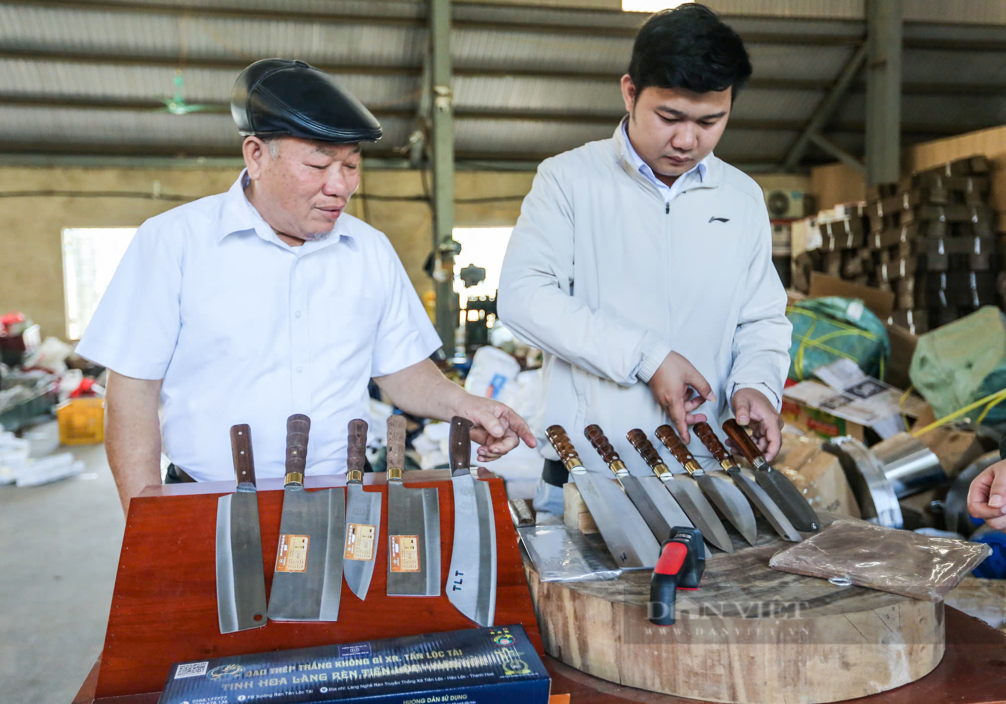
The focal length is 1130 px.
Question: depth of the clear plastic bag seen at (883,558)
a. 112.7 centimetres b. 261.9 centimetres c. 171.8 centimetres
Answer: c

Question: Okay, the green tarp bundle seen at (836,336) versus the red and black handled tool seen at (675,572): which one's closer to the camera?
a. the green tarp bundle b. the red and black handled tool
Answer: b

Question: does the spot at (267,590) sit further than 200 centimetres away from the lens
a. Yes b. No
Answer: b

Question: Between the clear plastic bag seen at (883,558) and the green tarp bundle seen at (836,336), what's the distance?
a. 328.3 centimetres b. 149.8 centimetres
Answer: a

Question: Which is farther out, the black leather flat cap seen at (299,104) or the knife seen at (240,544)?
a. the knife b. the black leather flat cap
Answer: b

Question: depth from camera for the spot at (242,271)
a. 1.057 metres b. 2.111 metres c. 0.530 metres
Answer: b

